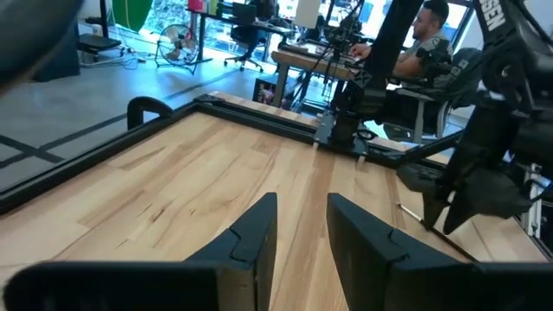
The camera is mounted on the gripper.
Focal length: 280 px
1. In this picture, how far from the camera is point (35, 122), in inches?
82.6
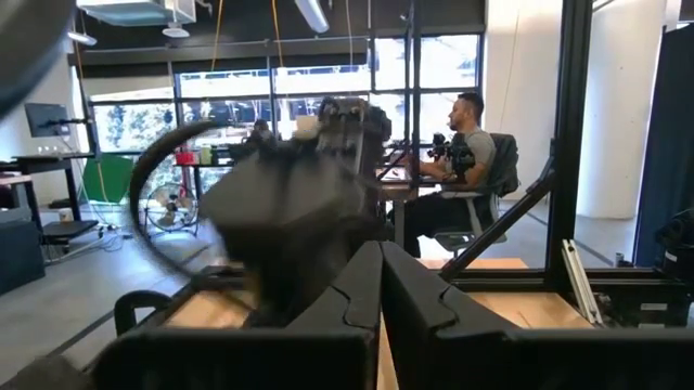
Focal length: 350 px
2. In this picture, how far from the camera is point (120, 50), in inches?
165.2
